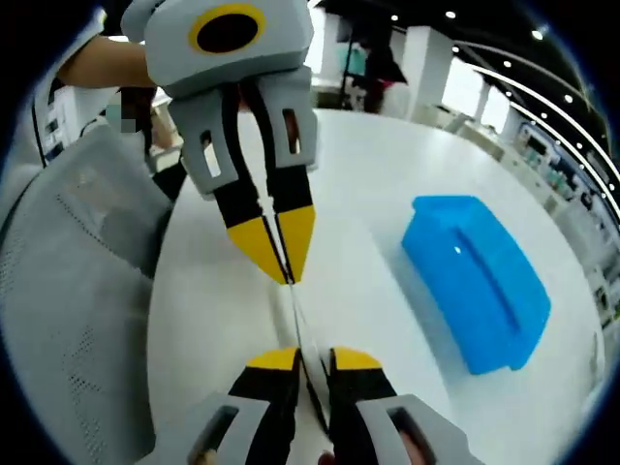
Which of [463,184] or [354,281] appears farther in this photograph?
[463,184]

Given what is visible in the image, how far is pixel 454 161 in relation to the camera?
0.422 m

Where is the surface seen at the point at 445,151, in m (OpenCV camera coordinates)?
(0.387, -0.279, 0.463)

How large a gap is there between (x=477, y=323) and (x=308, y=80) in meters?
0.194

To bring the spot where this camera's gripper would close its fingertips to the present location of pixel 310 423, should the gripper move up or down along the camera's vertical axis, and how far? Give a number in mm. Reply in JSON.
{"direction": "down", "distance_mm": 51}

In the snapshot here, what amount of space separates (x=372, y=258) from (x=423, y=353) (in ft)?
0.322

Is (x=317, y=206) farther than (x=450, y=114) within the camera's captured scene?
No

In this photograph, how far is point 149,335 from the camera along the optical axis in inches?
4.55

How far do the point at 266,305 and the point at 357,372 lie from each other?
91 mm

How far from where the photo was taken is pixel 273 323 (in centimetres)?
14.0

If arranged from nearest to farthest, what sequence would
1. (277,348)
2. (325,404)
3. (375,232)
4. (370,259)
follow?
(325,404), (277,348), (370,259), (375,232)

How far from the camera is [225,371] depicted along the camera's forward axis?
112 mm

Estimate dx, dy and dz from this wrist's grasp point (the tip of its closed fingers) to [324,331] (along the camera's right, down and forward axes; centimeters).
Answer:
(0.4, -0.1, 1.4)

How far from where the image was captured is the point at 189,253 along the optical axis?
0.565 feet

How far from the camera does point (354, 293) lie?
0.530 feet

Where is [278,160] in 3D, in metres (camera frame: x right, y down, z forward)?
(-0.018, -0.045, 0.100)

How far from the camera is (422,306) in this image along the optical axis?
15.6 cm

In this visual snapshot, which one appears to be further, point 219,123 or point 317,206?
point 317,206

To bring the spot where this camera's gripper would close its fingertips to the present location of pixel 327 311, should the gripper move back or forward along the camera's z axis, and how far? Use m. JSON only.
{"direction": "forward", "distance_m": 0.024}

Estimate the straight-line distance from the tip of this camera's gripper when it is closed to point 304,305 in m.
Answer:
0.033

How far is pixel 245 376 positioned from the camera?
0.067m

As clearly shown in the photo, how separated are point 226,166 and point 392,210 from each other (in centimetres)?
20.3

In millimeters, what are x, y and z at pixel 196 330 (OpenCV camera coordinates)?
(-88, 63, 128)

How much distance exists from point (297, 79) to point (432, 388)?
22.0cm

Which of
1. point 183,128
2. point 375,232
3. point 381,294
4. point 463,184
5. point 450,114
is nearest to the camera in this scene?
point 183,128

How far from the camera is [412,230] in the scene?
0.581ft

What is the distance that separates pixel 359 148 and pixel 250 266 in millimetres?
316
